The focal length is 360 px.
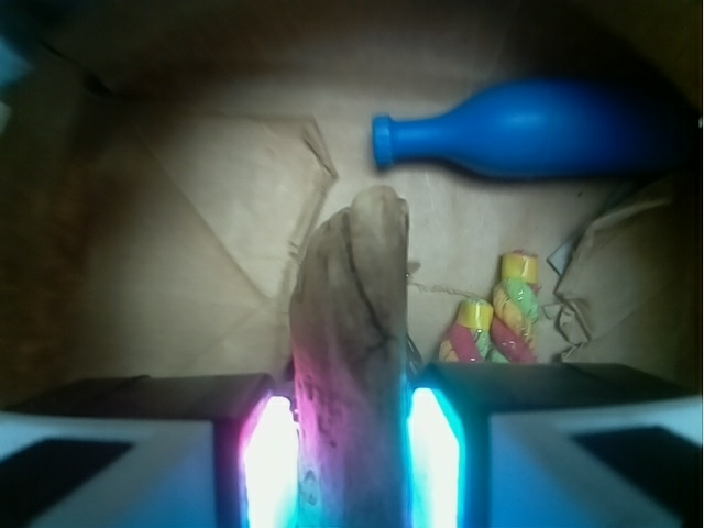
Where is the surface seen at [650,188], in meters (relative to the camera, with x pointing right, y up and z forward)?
(0.125, 0.032, 0.133)

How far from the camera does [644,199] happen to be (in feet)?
0.436

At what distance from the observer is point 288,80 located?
139mm

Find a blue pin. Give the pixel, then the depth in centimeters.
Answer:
(528, 128), 11.9 centimeters

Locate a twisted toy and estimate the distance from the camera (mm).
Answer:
(496, 310), 138 mm

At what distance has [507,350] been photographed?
0.135m

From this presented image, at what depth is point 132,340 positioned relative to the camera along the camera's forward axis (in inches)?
5.79

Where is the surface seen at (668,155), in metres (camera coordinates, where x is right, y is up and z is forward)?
(0.120, 0.041, 0.118)

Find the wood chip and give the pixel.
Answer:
[353, 363]

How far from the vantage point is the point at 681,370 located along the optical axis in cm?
13.5

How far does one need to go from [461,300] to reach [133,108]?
0.504 feet

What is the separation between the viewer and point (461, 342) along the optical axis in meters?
0.138

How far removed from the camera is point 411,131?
5.16 inches

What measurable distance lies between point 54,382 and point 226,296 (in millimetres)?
85

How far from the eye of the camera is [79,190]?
5.63 inches

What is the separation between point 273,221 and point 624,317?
144mm

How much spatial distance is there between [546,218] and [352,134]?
0.274 feet
